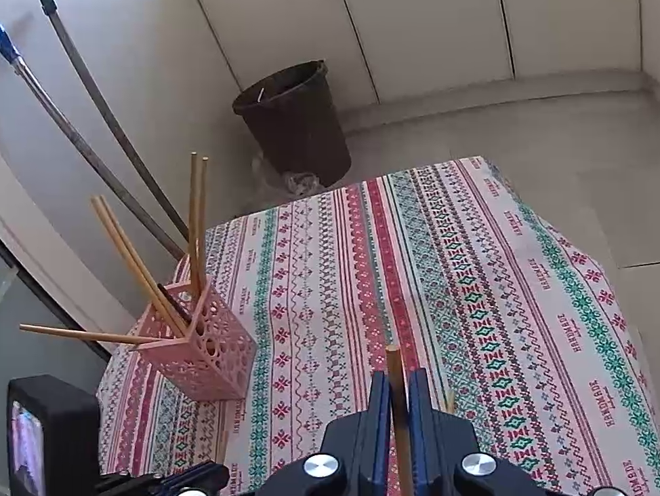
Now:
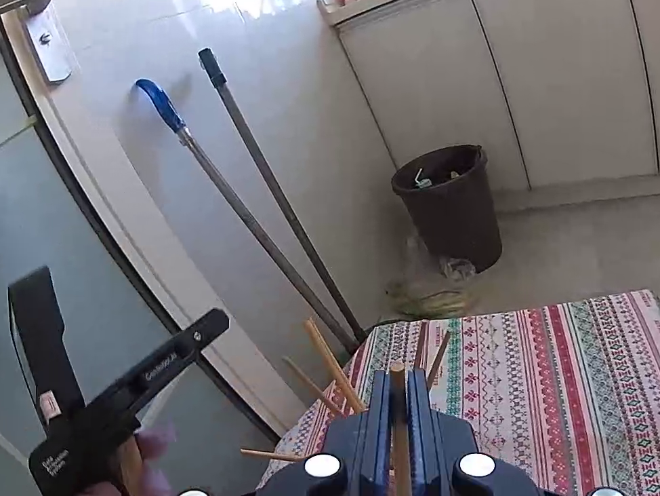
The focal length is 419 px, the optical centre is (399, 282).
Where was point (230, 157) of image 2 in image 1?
[65, 86]
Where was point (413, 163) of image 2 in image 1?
[257, 84]
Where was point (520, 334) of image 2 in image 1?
[334, 209]
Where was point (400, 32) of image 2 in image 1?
out of view
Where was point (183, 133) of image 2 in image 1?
[18, 63]
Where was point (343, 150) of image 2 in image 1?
[185, 78]
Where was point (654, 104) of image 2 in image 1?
[506, 8]
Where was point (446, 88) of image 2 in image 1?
[289, 9]
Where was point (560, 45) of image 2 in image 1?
out of view
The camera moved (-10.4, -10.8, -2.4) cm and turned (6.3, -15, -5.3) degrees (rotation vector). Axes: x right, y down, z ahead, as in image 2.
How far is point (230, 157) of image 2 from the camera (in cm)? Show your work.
Match in image 1: (65, 86)
Lens distortion: too large to triangulate
Depth by eye ≈ 72.5 cm
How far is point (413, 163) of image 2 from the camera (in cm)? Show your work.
Match in image 1: (257, 84)
Lens distortion: too large to triangulate
Depth by eye ≈ 116.4 cm
